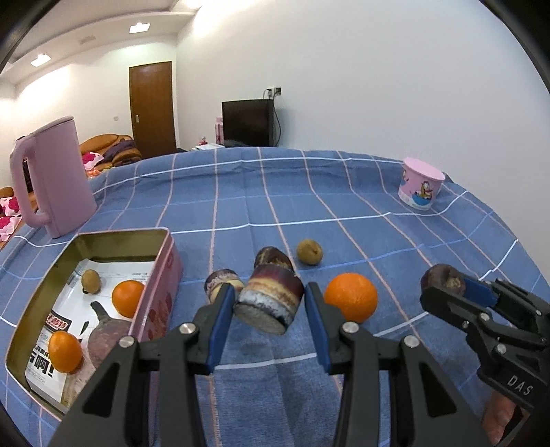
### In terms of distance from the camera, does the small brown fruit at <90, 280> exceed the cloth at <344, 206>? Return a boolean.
false

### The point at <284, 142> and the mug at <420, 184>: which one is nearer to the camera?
the mug at <420, 184>

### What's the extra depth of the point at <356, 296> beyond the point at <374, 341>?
8.3 cm

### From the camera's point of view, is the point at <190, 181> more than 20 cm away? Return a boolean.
true

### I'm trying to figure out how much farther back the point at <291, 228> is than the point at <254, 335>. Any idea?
12.9 cm

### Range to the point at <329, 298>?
16.0 cm

